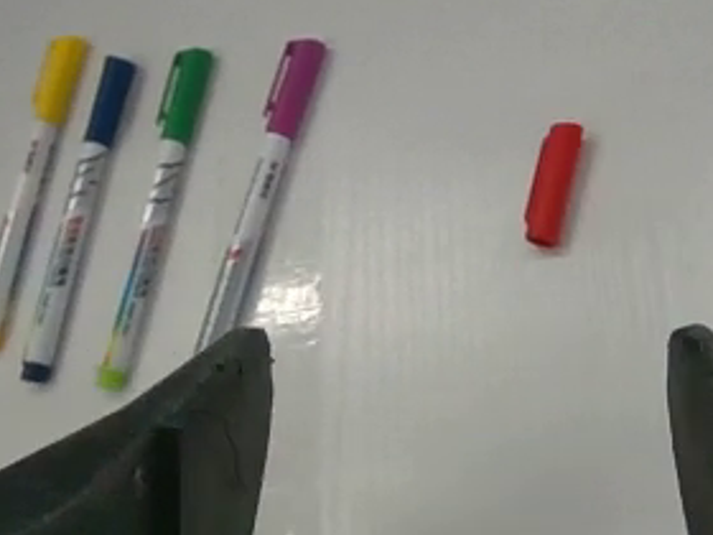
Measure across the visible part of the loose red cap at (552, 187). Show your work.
True span ≈ 4.3 cm
Endpoints: (539, 248), (566, 124)
Apparent span = √((566 - 539)² + (248 - 124)²) = 127 px
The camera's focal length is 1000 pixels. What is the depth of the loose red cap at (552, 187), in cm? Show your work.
Distance = focal length × true span / apparent span = 1000 × 4.3 / 127 = 33.9 cm
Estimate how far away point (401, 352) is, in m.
0.343
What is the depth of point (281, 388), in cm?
35.5
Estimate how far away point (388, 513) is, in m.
0.326
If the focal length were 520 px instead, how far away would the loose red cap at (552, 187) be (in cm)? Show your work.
Distance = focal length × true span / apparent span = 520 × 4.3 / 127 = 17.6 cm
